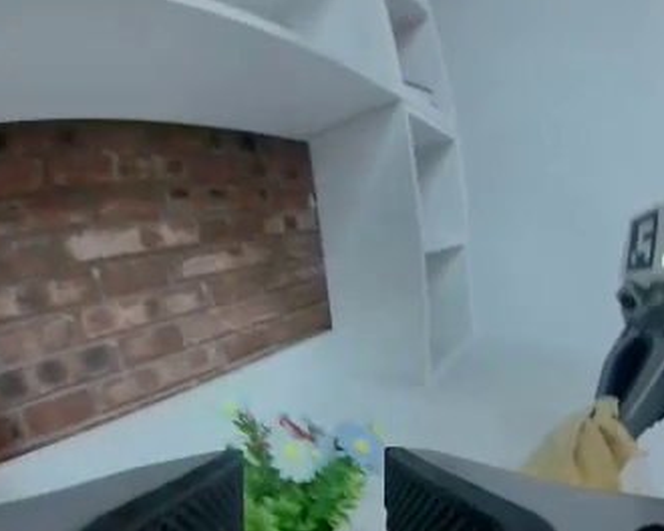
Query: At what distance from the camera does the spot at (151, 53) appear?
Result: approximately 261 millimeters
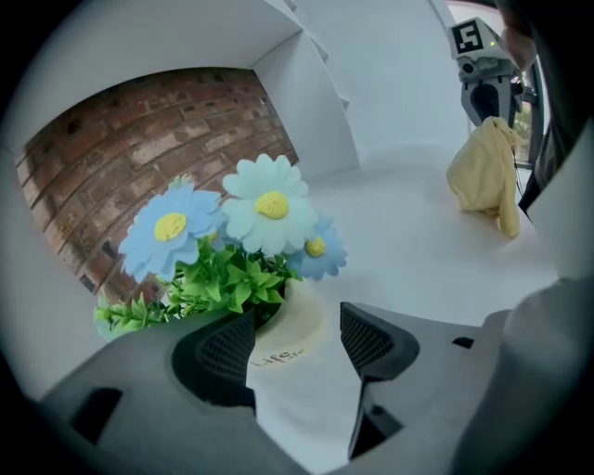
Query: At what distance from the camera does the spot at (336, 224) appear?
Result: approximately 274 millimeters
